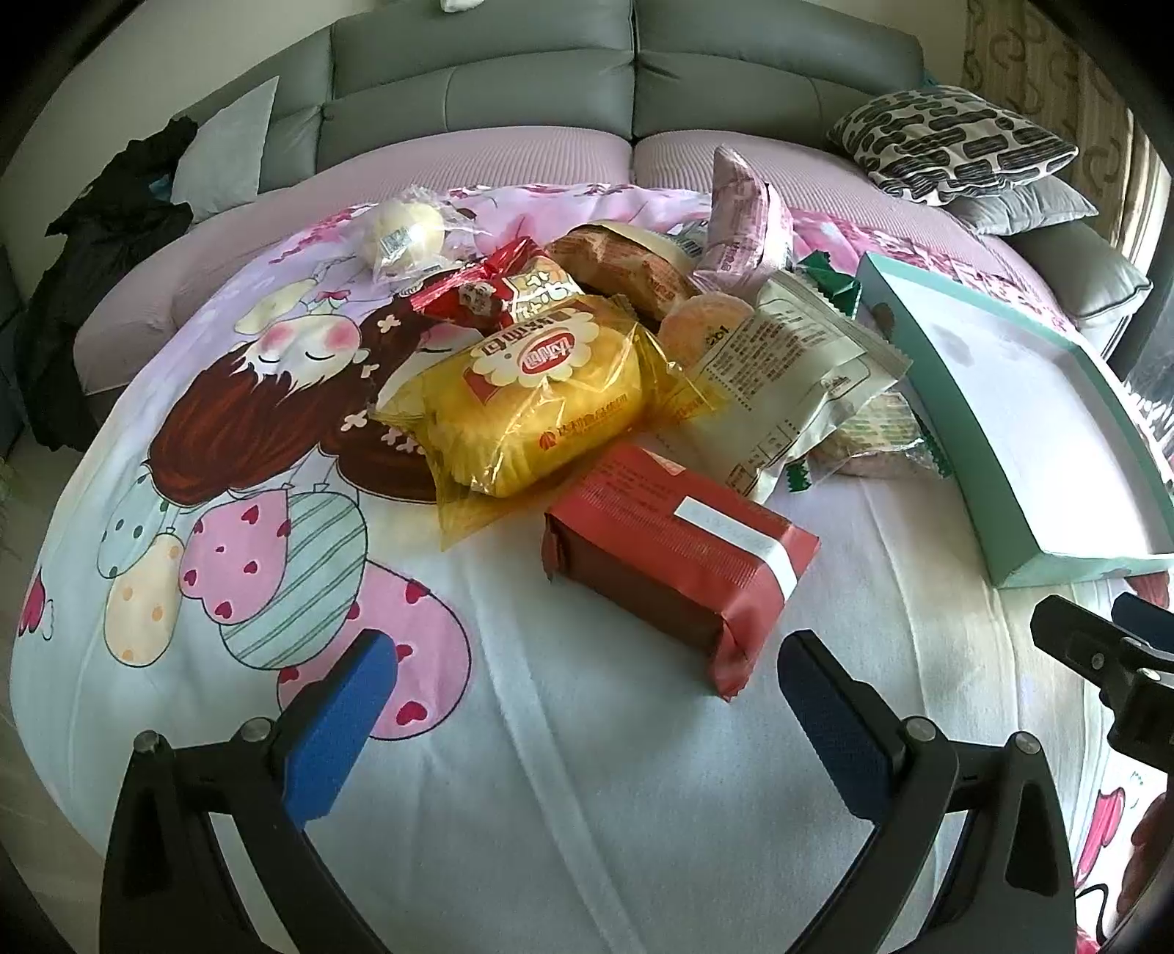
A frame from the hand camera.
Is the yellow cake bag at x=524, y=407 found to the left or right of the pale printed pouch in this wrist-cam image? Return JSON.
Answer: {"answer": "left"}
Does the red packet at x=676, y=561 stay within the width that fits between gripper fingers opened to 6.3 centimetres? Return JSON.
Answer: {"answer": true}
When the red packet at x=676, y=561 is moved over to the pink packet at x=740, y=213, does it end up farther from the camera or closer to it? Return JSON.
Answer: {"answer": "farther"}
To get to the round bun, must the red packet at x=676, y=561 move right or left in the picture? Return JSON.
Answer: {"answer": "left"}
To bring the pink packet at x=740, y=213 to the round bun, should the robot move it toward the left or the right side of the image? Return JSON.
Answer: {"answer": "left"}
